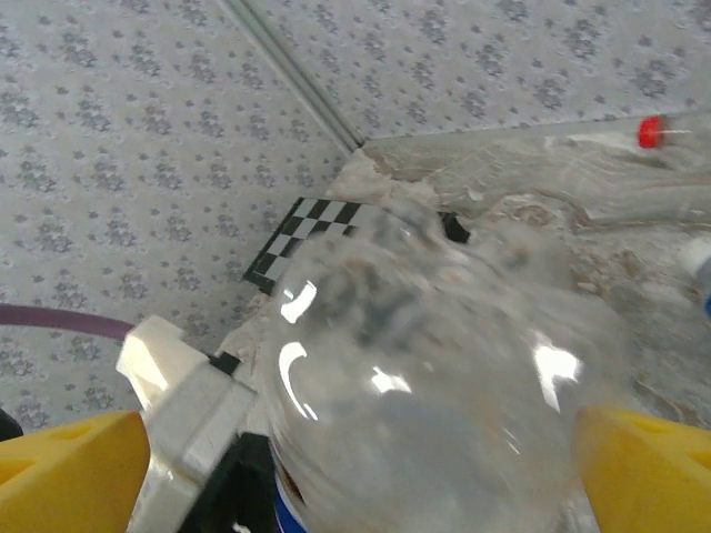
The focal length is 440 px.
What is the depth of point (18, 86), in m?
0.561
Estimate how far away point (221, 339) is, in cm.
80.2
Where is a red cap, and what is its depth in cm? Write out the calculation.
Location: (650, 133)
Opposite edges: (650, 117), (650, 148)
Span in the image = 148 − 117 = 31 px
Physical span ≈ 3.0 cm
Depth = focal length × physical span ÷ span in the image = 440 × 3.0 ÷ 31 = 42.6 cm
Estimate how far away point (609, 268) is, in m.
0.410
